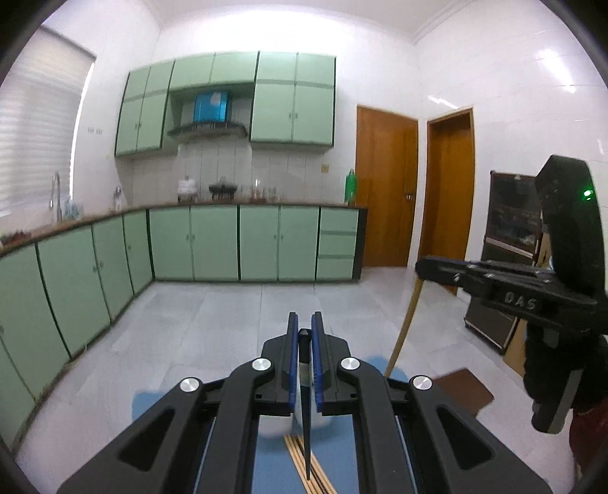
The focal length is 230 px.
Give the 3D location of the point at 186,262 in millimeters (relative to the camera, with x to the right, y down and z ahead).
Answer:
(-1105, 37, 2011)

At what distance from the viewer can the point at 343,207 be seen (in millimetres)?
2045

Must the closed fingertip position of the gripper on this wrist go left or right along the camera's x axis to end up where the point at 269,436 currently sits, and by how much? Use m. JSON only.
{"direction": "left", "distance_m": 0.057}

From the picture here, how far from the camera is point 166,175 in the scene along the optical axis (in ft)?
7.19

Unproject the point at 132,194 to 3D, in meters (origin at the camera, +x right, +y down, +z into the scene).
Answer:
(-2.036, -0.757, 2.161)

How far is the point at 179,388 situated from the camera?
2.29 inches

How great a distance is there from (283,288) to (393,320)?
40.13 inches

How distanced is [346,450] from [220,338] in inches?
48.05

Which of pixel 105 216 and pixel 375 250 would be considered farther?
pixel 375 250

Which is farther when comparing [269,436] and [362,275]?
[362,275]

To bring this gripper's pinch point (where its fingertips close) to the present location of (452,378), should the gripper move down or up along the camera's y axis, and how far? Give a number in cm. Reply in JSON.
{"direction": "down", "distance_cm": 44.9}

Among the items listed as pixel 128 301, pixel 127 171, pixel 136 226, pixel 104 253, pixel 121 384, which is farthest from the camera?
pixel 127 171

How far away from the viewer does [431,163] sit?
239.2 centimetres

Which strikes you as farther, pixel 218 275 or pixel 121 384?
pixel 218 275

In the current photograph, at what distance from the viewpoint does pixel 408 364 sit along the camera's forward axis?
1144mm

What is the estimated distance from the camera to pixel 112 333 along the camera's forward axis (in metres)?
1.13

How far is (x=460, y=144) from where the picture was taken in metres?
1.90

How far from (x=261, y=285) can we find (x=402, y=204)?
193.9cm

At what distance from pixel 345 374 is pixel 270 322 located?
1.58 metres

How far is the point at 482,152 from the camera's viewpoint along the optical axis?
5.021 feet

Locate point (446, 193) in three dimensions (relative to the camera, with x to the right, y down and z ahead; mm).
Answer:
(1700, -761, 2315)

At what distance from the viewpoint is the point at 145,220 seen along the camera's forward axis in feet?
5.93

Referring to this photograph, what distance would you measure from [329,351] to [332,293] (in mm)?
2014

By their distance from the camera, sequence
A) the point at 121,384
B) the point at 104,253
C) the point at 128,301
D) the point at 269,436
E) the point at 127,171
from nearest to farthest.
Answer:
1. the point at 269,436
2. the point at 121,384
3. the point at 104,253
4. the point at 128,301
5. the point at 127,171

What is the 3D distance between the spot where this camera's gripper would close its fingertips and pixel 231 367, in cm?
117.9

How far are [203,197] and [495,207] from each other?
8.819ft

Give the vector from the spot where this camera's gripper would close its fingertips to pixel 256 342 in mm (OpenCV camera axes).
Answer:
(-285, 483, 1206)
